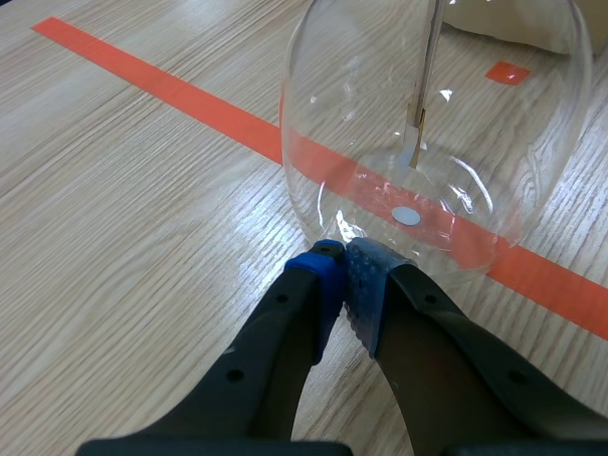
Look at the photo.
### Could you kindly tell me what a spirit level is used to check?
Whether a surface is level or plumb.

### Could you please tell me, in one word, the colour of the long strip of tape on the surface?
Orange

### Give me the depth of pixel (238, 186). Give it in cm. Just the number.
19.5

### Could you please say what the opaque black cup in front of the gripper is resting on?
The cup is actually clear, and it rests on a wood-grain surface.

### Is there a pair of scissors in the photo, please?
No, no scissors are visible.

